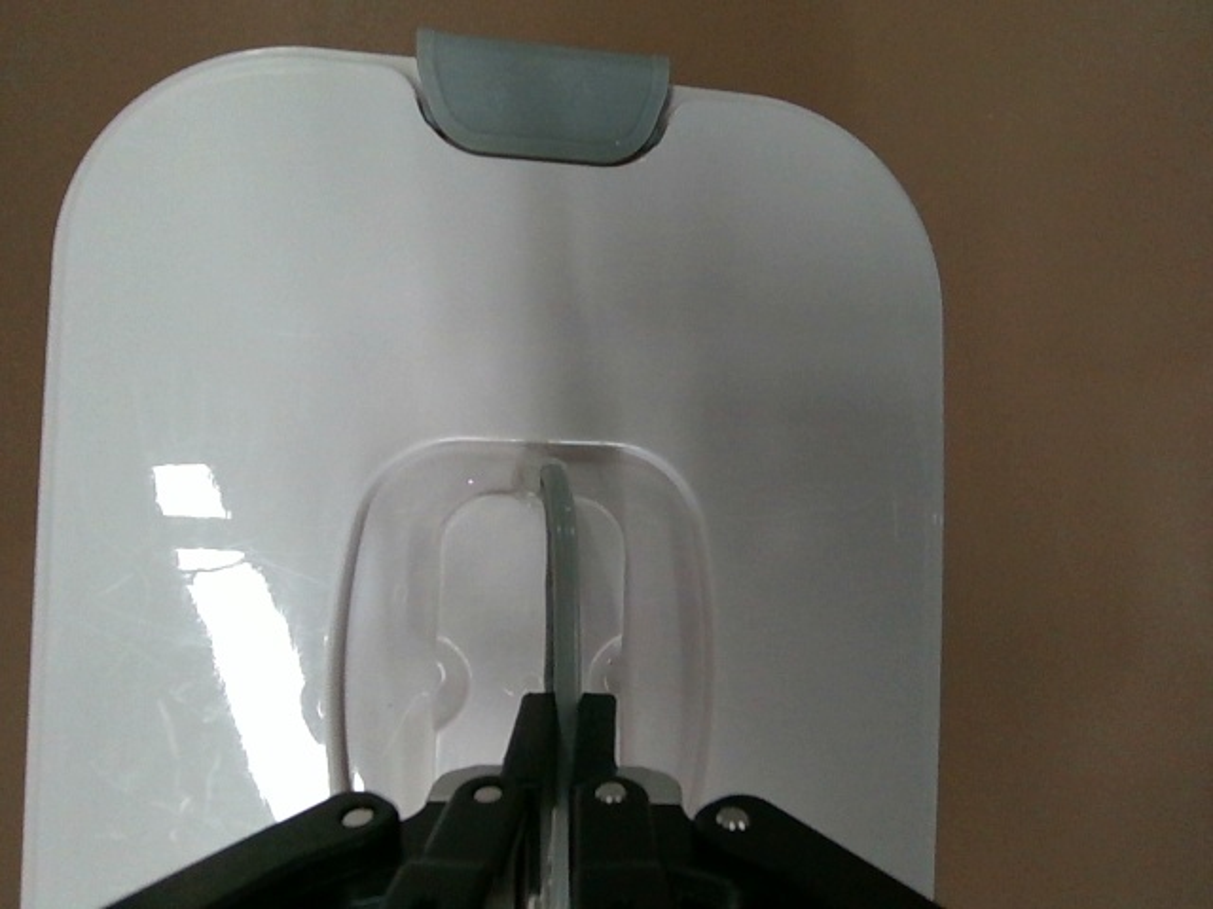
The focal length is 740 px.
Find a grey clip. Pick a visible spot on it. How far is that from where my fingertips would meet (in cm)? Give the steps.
Where the fingertips would meet: at (566, 740), depth: about 16.4 cm
Grey clip: at (506, 99), depth: about 19.8 cm
Ahead = object depth - fingertip depth = 19.8 - 16.4 = 3.4 cm
Right of the fingertips: about -1.8 cm
Down from the fingertips: about -16.1 cm
Straight-line distance = sqrt(ahead^2 + right^2 + down^2) = sqrt(3.4^2 + (-1.8)^2 + (-16.1)^2) = 16.6 cm
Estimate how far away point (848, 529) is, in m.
0.209
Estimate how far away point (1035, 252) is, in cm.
35.7
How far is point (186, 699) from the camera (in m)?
0.183
